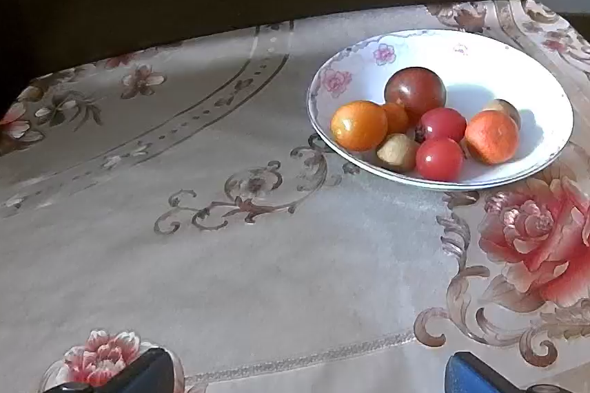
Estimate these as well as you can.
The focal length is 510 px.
Which direction on screen, down or up, brings the dark red tomato seen at 437,157 to the white floral plate seen at 479,70?

up

Is the width of the dark red tomato seen at 437,157 shorter than 40 millimetres? Reply YES or NO.

YES

Right or left? Which way must the dark red tomato seen at 437,157 be moved for it to appear horizontally centred in the photo?

left

Give the horizontal direction the white floral plate seen at 479,70 has to move in to be centred in the image.

left

